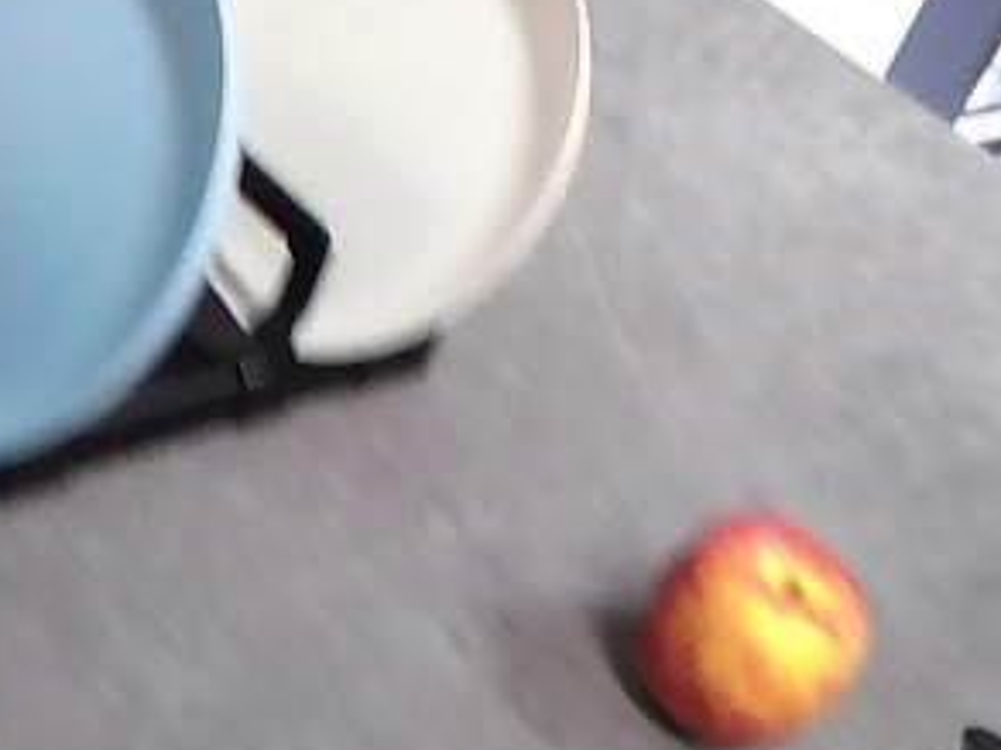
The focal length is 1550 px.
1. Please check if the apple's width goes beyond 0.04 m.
Yes.
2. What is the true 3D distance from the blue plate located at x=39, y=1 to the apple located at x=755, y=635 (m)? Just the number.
0.309
